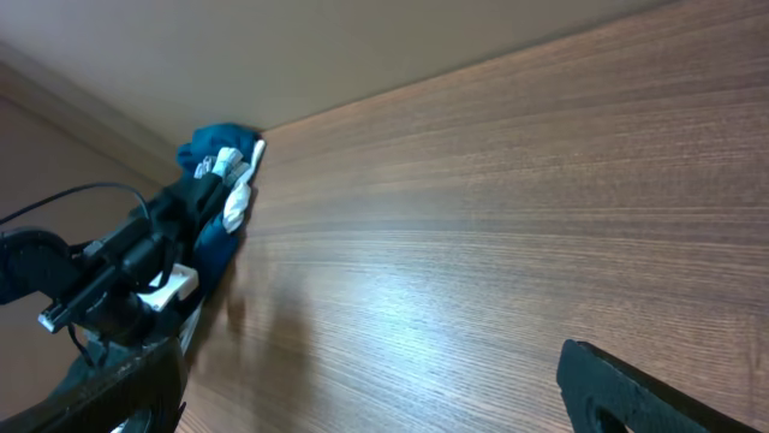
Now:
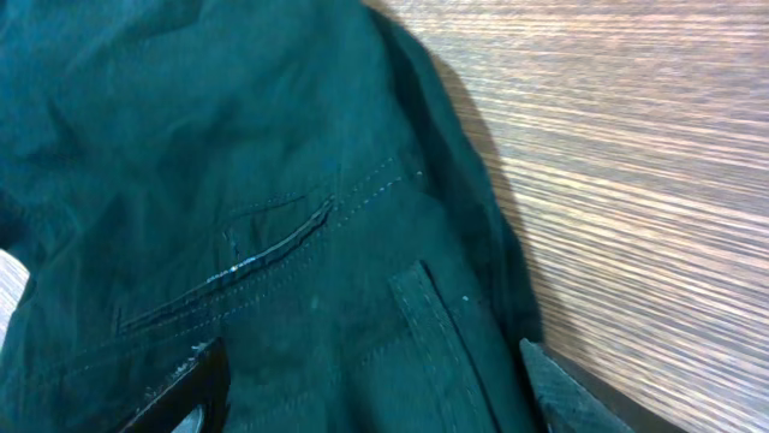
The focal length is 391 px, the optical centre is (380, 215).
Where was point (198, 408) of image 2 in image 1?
on the gripper
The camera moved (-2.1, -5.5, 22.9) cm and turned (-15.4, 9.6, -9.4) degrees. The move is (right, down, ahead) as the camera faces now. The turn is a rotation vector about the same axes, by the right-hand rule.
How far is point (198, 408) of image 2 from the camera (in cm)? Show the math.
In image 1: it moves with the camera, so can't triangulate
Depth: about 7.9 cm
